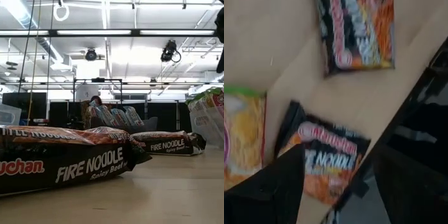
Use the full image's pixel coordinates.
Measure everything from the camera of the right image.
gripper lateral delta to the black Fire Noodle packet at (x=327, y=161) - left by 3 mm
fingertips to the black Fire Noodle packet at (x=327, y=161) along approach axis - 161 mm
